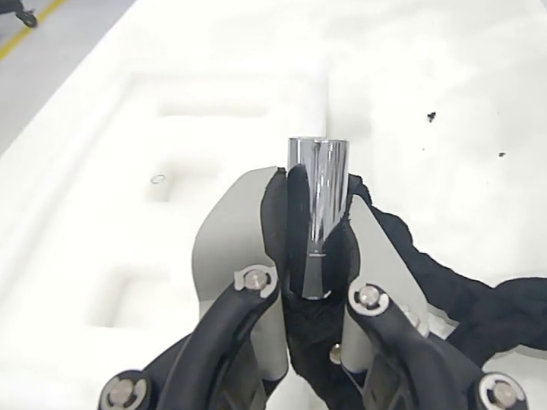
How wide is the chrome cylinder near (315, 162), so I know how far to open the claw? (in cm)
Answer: My estimate is 1.6 centimeters.
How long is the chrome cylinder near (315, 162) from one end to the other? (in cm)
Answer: My estimate is 4.9 centimeters.
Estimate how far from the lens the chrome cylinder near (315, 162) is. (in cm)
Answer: Estimated at 10.6 centimeters.
